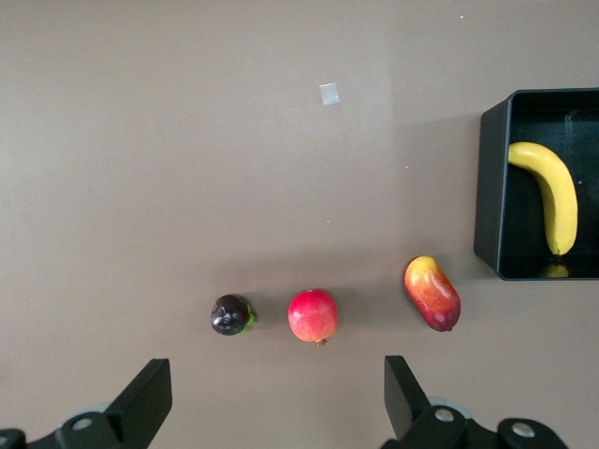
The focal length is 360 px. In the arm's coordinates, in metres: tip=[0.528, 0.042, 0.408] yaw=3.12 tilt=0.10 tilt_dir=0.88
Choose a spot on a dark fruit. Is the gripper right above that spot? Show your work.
Dark fruit: at (231, 313)
Going straight down, the gripper lands at: (312, 223)
Gap right in the picture ≈ -0.123 m
Gap up in the picture ≈ -0.130 m
Picture right, in the arm's axes = (cos(yaw), sin(yaw)) = (cos(3.12), sin(3.12)) = (-1.000, 0.022)
Picture up, in the arm's axes = (-sin(yaw), cos(yaw)) = (-0.022, -1.000)
Move = gap right × picture right + gap up × picture up = -0.123 × (-1.000, 0.022) + (-0.130) × (-0.022, -1.000) = (0.126, 0.127) m
Goal = tip + move = (0.528, 0.042) + (0.126, 0.127) = (0.654, 0.169) m
Length of the move = √(0.126² + 0.127²) = 0.179 m
Lined up (within 0.02 m)? 0.179 ≥ 0.02, so no
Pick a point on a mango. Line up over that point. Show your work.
Mango: at (431, 293)
Going straight down, the gripper lands at: (312, 223)
Gap right in the picture ≈ 0.176 m
Gap up in the picture ≈ -0.098 m
Picture right, in the arm's axes = (cos(yaw), sin(yaw)) = (cos(3.12), sin(3.12)) = (-1.000, 0.022)
Picture up, in the arm's axes = (-sin(yaw), cos(yaw)) = (-0.022, -1.000)
Move = gap right × picture right + gap up × picture up = 0.176 × (-1.000, 0.022) + (-0.098) × (-0.022, -1.000) = (-0.174, 0.102) m
Goal = tip + move = (0.528, 0.042) + (-0.174, 0.102) = (0.354, 0.144) m
Length of the move = √((-0.174)² + 0.102²) = 0.202 m
Lined up before the move (within 0.02 m)? 0.202 ≥ 0.02, so no
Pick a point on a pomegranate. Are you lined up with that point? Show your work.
Pomegranate: at (313, 315)
Going straight down, the gripper lands at: (312, 223)
Gap right in the picture ≈ 0.001 m
Gap up in the picture ≈ -0.126 m
Picture right, in the arm's axes = (cos(yaw), sin(yaw)) = (cos(3.12), sin(3.12)) = (-1.000, 0.022)
Picture up, in the arm's axes = (-sin(yaw), cos(yaw)) = (-0.022, -1.000)
Move = gap right × picture right + gap up × picture up = 0.001 × (-1.000, 0.022) + (-0.126) × (-0.022, -1.000) = (0.002, 0.126) m
Goal = tip + move = (0.528, 0.042) + (0.002, 0.126) = (0.530, 0.168) m
Length of the move = √(0.002² + 0.126²) = 0.126 m
Lined up (within 0.02 m)? 0.126 ≥ 0.02, so no
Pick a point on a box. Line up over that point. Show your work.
Box: at (491, 187)
Going straight down, the gripper lands at: (312, 223)
Gap right in the picture ≈ 0.249 m
Gap up in the picture ≈ 0.055 m
Picture right, in the arm's axes = (cos(yaw), sin(yaw)) = (cos(3.12), sin(3.12)) = (-1.000, 0.022)
Picture up, in the arm's axes = (-sin(yaw), cos(yaw)) = (-0.022, -1.000)
Move = gap right × picture right + gap up × picture up = 0.249 × (-1.000, 0.022) + 0.055 × (-0.022, -1.000) = (-0.250, -0.050) m
Goal = tip + move = (0.528, 0.042) + (-0.250, -0.050) = (0.278, -0.008) m
Length of the move = √((-0.250)² + (-0.050)²) = 0.255 m
Lined up before the move (within 0.02 m)? 0.255 ≥ 0.02, so no
